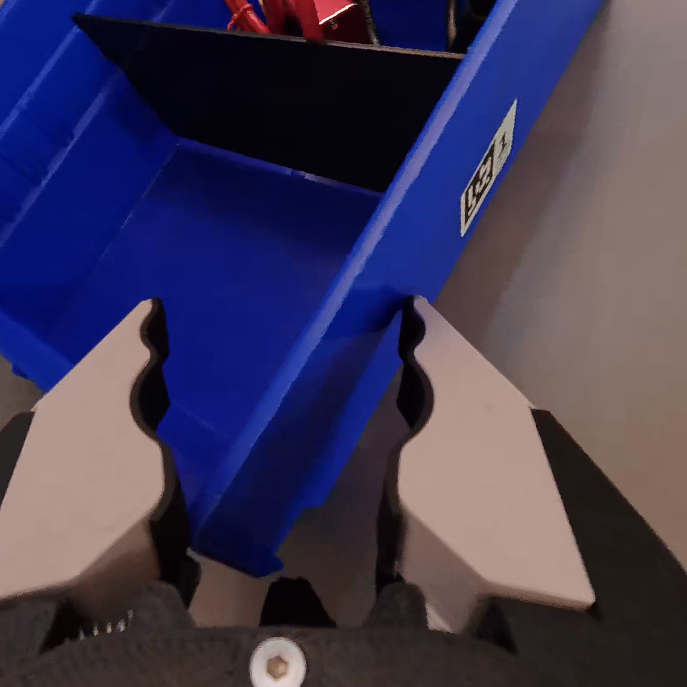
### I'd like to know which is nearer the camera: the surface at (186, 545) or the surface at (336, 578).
the surface at (186, 545)

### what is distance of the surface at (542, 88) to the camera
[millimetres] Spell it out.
one hundred eighty-three millimetres

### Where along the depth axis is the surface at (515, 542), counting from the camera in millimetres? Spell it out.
seventy millimetres

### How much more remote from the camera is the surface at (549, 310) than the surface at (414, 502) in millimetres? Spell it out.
one hundred eight millimetres

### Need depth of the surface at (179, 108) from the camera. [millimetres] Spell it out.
two hundred thirty-six millimetres

